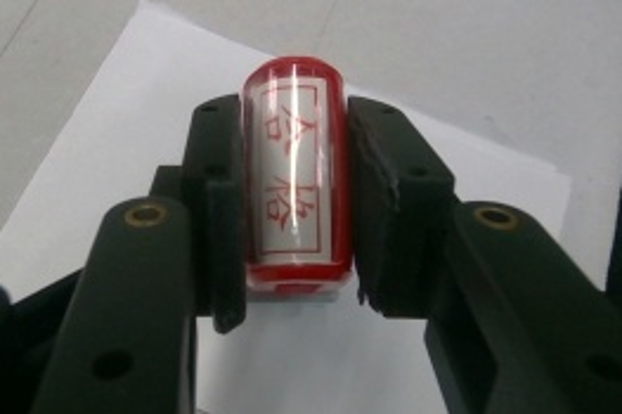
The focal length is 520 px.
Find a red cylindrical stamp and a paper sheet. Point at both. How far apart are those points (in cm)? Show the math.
Red cylindrical stamp: pixel (289, 98), depth ≈ 10.5 cm
Paper sheet: pixel (318, 377), depth ≈ 13.9 cm
Difference across the image ≈ 7.0 cm
Depth difference = 13.9 − 10.5 = 3.4 cm
Total distance = √(difference across the image² + depth difference²) = √(7.0² + 3.4²) = 7.8 cm
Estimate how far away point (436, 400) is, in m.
0.140
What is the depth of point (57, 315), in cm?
7.5
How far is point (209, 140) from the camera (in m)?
0.095
